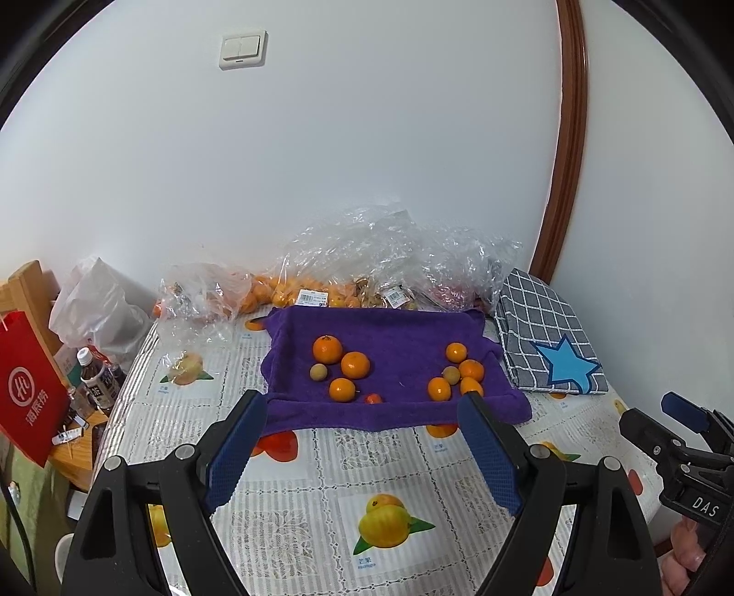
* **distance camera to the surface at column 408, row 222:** 575 millimeters
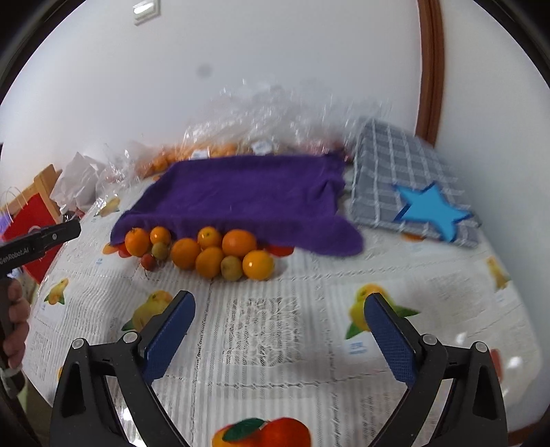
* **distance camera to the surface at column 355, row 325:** 188 millimeters
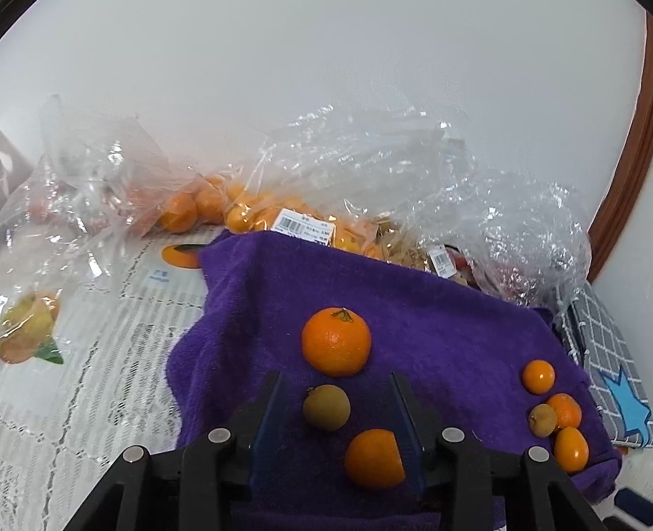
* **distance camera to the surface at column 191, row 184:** 274 millimeters
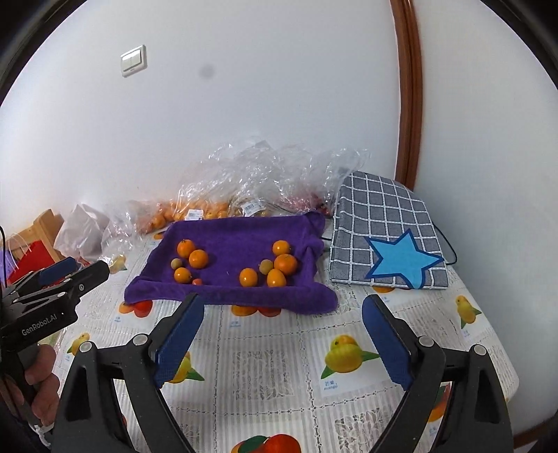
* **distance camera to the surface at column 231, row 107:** 495 millimeters
